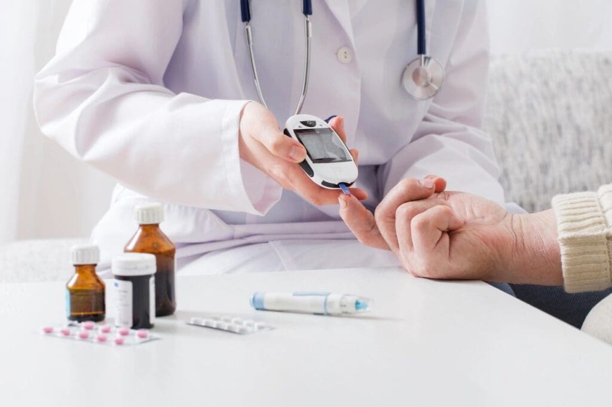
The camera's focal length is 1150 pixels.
The small amber bottle at <160, 252> measures 46 mm across.
The physical length of the lancing device at <312, 303> comes to roughly 106 mm.
In camera coordinates, the small amber bottle at <160, 252> has a depth of 1021 mm.
A grasp on the lancing device at <312, 303> requires a jaw opening of about 18 mm.
Out of the pill bottle cap at <133, 264> and the blister pack of pill at <99, 333>, the one that is bigger in person is the blister pack of pill.
